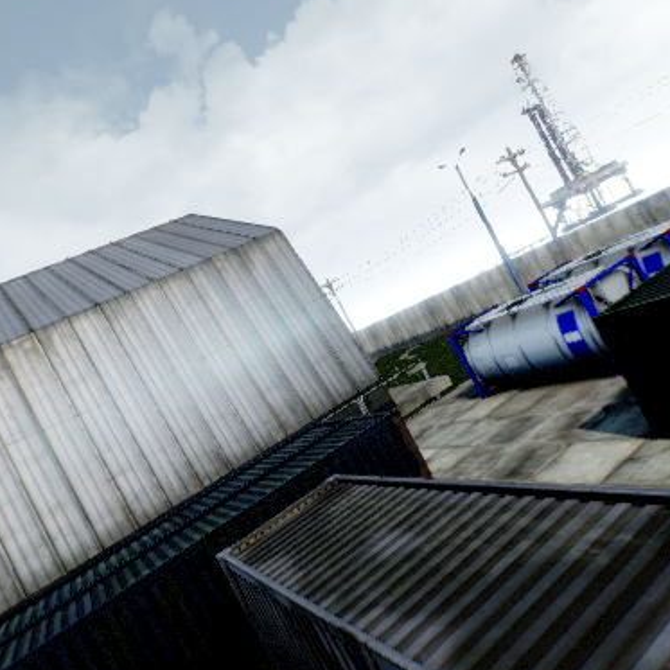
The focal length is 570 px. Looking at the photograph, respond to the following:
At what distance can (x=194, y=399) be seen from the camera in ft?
84.3

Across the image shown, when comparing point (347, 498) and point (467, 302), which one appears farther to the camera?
point (467, 302)

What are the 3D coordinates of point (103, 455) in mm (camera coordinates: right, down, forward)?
(-9551, 4927, 23680)

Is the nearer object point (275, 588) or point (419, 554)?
point (419, 554)

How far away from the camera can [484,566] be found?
5.47 metres

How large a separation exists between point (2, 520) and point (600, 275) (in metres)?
22.9

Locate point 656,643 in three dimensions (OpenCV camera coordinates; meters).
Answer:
(1.96, 1.88, 3.60)

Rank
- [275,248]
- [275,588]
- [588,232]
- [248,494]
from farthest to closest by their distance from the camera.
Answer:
[588,232], [275,248], [248,494], [275,588]

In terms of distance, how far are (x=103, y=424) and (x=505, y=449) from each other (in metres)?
16.4

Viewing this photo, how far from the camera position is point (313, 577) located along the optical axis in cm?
722

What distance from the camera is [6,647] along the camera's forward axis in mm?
11809

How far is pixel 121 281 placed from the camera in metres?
28.8

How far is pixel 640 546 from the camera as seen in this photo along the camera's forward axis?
460 centimetres

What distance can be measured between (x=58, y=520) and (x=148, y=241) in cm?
1872

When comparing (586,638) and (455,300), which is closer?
(586,638)

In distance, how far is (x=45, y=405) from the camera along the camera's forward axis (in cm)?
2378

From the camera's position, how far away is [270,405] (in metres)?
26.7

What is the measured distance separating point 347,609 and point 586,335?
14500 millimetres

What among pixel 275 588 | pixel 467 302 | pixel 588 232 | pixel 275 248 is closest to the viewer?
pixel 275 588

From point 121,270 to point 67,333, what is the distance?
257 inches

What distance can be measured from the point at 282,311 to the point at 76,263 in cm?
1477

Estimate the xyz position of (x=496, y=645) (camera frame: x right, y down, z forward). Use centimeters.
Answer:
(119, 229, 435)

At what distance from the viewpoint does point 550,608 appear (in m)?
4.42
